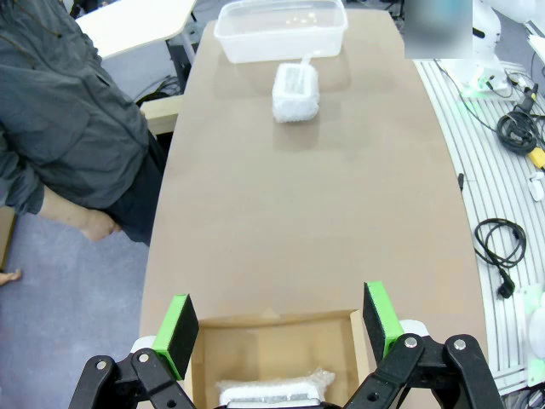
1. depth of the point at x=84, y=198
655 mm
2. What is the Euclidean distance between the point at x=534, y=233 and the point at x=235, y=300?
739 mm
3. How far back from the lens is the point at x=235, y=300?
493 mm
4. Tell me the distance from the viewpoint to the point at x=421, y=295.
457 mm
